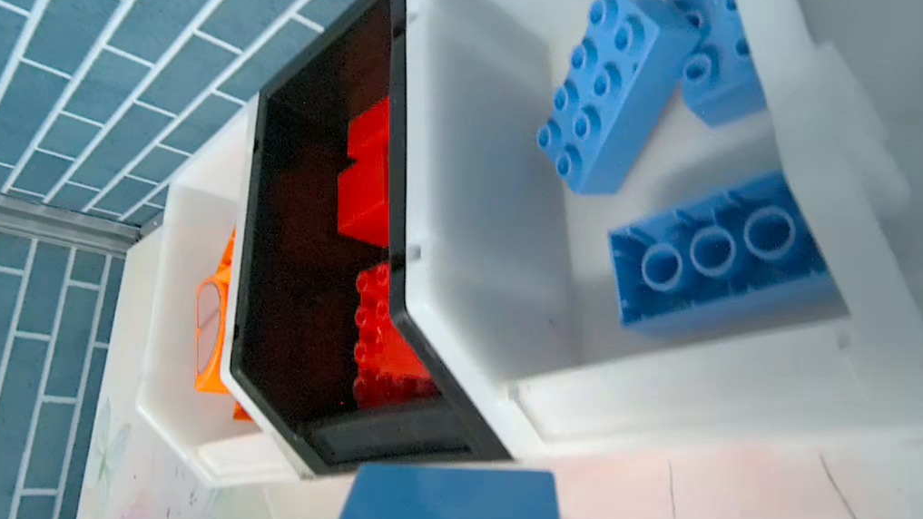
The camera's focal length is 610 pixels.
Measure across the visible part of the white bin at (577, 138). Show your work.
Physical size: about 12.3 cm
Edge pixels: (407, 199), (829, 50)
Apparent size = sqrt((829 - 407)^2 + (199 - 50)^2) = 448 px
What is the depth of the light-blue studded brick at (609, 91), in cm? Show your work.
Physical size: about 3.5 cm
Edge pixels: (569, 72), (659, 114)
Apparent size = sqrt((659 - 569)^2 + (114 - 72)^2) = 99 px
Depth = focal length * physical size / apparent size = 610 * 3.5 / 99 = 21.6 cm
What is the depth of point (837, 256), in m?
0.121
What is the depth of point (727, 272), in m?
0.178
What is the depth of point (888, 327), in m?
0.127
